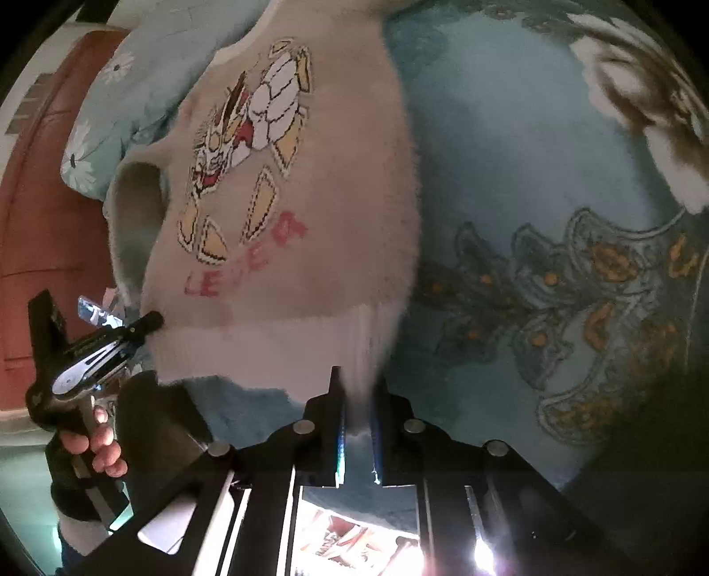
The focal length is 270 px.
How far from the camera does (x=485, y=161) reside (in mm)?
105

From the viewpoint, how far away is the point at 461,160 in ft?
0.36

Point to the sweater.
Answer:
(310,186)

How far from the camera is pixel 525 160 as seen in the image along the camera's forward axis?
94mm

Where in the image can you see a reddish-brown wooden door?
(49, 213)

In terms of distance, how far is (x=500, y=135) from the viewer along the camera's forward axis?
99mm
